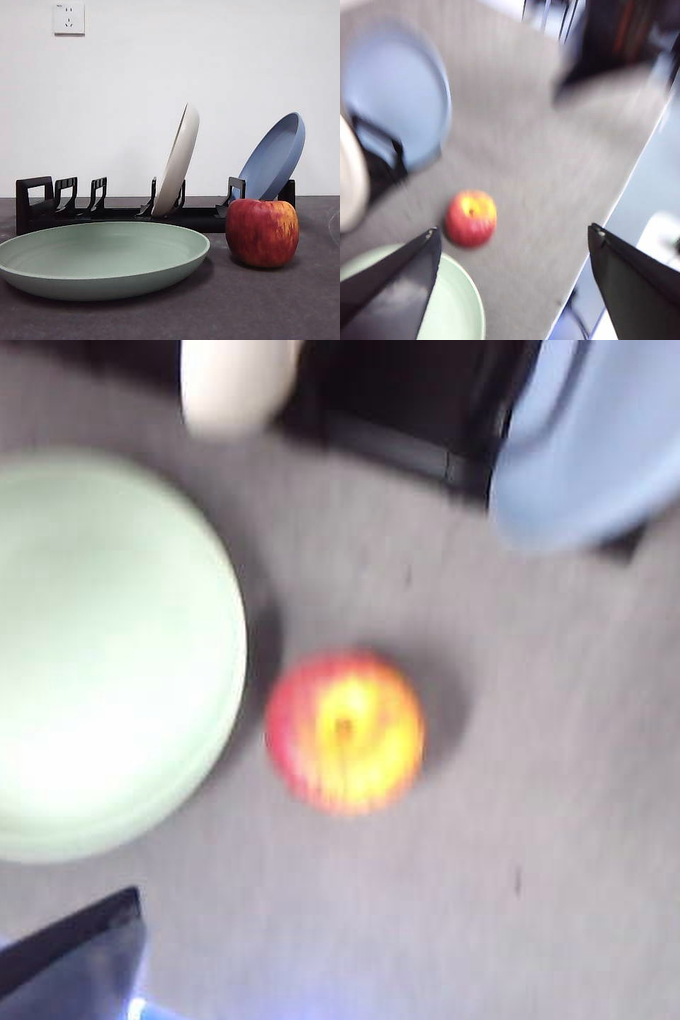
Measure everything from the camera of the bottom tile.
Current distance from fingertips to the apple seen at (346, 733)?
approximately 0.209 metres
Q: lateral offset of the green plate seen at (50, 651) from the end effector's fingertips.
left: 0.193 metres
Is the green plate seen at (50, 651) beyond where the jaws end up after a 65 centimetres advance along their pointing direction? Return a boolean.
false
